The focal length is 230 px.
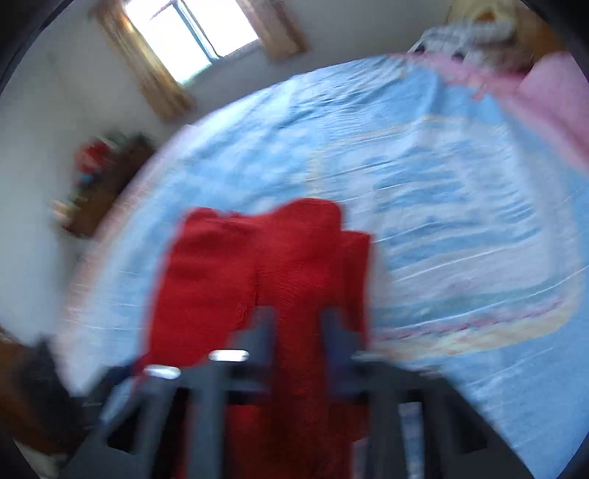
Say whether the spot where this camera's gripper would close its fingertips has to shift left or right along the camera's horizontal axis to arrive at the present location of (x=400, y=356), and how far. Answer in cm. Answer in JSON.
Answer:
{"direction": "right", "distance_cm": 6.8}

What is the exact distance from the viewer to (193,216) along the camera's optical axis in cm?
24.5

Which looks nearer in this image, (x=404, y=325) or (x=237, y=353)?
(x=237, y=353)

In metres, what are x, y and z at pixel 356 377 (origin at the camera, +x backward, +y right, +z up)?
(-0.069, 0.021, -0.043)

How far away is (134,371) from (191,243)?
160mm

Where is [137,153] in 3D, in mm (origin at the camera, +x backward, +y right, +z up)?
(-1714, -1610, 1012)

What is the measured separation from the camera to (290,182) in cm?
27.9

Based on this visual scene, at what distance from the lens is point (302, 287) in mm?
133

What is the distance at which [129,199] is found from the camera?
2.488ft

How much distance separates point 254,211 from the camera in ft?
0.894

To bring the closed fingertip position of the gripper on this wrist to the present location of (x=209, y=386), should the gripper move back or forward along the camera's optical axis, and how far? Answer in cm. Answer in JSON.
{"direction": "back", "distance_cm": 6.9}

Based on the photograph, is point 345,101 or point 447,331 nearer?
point 447,331

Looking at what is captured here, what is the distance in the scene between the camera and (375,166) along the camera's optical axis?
0.234 meters

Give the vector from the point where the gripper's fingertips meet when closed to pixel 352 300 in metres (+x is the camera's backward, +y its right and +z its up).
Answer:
(-0.018, 0.036, 0.005)

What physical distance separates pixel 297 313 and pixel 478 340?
12.2 centimetres

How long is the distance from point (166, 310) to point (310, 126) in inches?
14.56

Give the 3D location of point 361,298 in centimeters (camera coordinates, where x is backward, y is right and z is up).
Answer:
(-15.3, 4.6, -3.1)

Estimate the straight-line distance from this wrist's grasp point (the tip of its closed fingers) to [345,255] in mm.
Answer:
58

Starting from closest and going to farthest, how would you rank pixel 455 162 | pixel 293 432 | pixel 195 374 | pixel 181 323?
pixel 195 374
pixel 293 432
pixel 181 323
pixel 455 162

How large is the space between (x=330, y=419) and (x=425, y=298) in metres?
0.102

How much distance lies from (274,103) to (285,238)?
66.8 cm

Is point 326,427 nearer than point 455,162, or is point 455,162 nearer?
point 326,427

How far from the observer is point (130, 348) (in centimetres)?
23.5

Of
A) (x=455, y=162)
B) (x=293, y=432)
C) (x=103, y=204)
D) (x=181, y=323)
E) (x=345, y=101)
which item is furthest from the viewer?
(x=103, y=204)

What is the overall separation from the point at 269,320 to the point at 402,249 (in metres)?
0.123

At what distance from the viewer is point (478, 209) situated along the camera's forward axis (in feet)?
0.497

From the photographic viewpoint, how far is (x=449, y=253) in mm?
147
